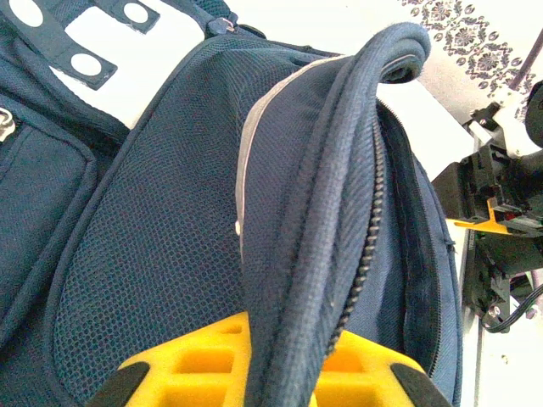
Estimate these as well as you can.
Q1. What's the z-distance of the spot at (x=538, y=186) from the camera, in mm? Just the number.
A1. 273

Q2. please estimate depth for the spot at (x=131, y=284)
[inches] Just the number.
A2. 4.9

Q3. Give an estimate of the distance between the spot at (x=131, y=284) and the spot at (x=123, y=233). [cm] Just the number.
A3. 2.2

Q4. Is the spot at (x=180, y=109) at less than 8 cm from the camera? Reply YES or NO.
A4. NO

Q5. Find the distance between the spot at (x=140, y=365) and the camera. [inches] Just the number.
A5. 2.5

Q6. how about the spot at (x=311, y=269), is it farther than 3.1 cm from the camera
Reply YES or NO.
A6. YES

